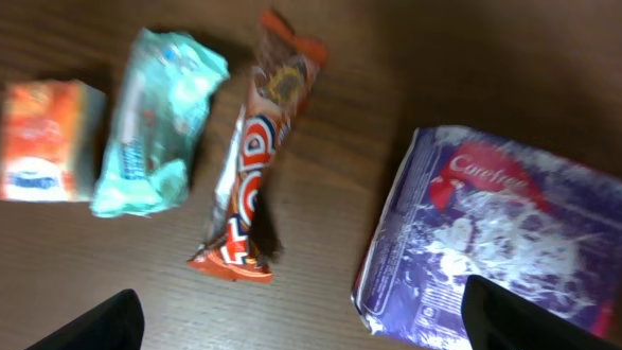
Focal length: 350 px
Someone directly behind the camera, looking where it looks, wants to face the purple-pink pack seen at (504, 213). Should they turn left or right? right
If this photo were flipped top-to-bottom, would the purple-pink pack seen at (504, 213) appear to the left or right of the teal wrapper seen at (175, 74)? right
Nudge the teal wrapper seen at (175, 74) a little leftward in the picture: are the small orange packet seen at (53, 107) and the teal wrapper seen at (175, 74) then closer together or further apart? closer together
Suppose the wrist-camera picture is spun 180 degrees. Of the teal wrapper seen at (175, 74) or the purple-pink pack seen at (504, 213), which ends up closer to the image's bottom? the teal wrapper
